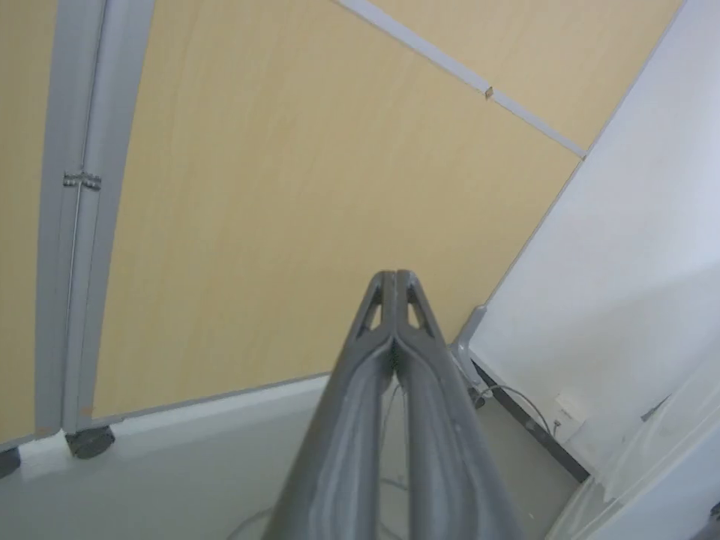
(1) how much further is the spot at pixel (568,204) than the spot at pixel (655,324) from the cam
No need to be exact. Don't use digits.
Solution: One hundred sixty-eight millimetres
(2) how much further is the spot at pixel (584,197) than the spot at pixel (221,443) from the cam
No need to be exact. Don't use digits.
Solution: Two hundred eleven millimetres
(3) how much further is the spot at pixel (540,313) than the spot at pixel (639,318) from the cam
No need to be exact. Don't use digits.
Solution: Two hundred fourteen millimetres
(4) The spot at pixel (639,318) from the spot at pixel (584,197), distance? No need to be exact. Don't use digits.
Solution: Three hundred sixty-five millimetres
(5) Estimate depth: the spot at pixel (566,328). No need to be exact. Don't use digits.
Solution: One thousand thirty-four millimetres
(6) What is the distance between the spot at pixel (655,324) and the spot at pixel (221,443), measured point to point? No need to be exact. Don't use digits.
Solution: One thousand fifty-nine millimetres
